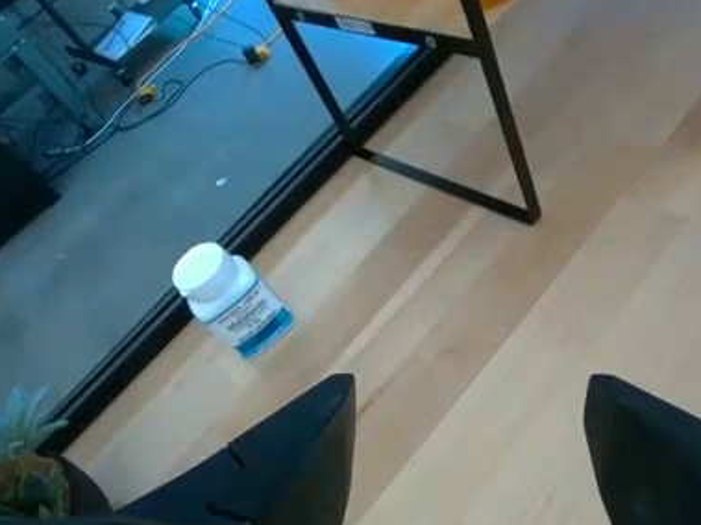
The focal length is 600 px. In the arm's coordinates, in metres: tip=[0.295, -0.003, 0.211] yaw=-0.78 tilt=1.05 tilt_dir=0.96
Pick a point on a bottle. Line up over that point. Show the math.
Bottle: pixel (233, 302)
Spot straight below the gripper: below the image
Error right in the image ≈ -0.189 m
Error up in the image ≈ 0.204 m
Image right, in the arm's axes = (cos(yaw), sin(yaw)) = (cos(-0.78), sin(-0.78)) = (0.711, -0.703)
Image up, in the arm's axes = (-sin(yaw), cos(yaw)) = (0.703, 0.711)
Move = error right × image right + error up × image up = -0.189 × (0.711, -0.703) + 0.204 × (0.703, 0.711) = (0.009, 0.278) m
New position = tip + move = (0.295, -0.003) + (0.009, 0.278) = (0.304, 0.275) m
Length of the move = √(0.009² + 0.278²) = 0.278 m
Already lined up (within 0.02 m)? 0.278 ≥ 0.02, so no
